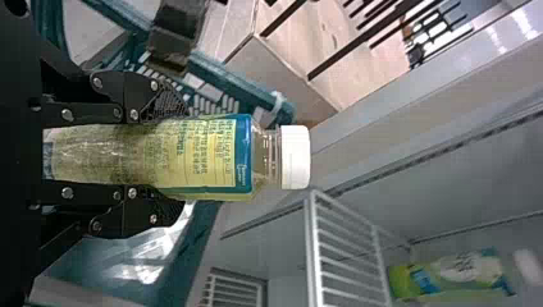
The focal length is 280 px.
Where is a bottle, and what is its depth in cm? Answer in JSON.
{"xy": [208, 156], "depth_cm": 15.2}
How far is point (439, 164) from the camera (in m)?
0.33
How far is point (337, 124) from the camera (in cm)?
31.3
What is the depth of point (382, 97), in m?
0.28
